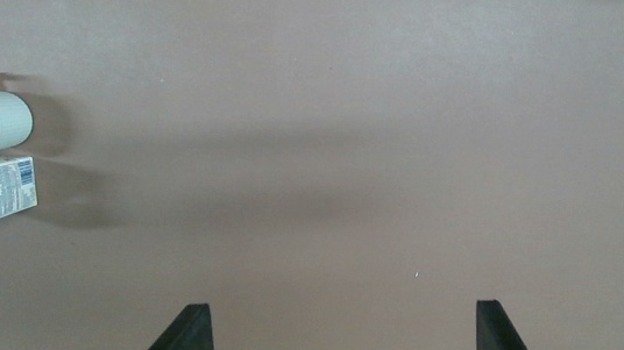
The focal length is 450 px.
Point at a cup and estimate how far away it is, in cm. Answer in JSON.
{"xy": [16, 120], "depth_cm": 58.3}
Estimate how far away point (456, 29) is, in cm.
58.4
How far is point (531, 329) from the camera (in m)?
0.651
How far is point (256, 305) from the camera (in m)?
0.656
